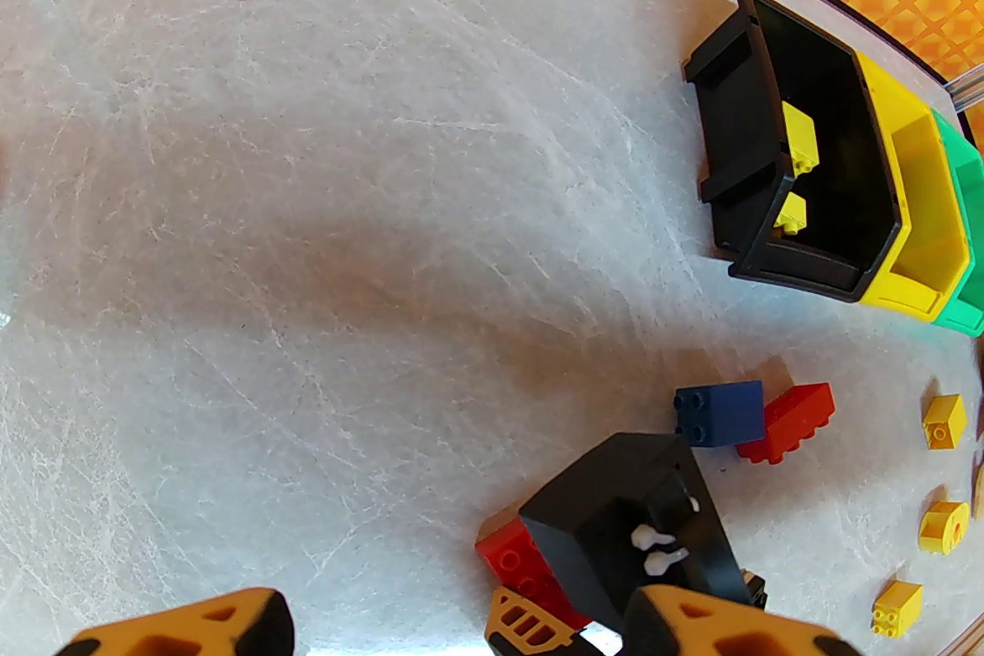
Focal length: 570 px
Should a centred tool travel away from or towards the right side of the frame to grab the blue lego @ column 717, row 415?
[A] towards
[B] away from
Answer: [A] towards
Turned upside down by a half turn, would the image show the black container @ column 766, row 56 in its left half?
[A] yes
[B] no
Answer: [A] yes
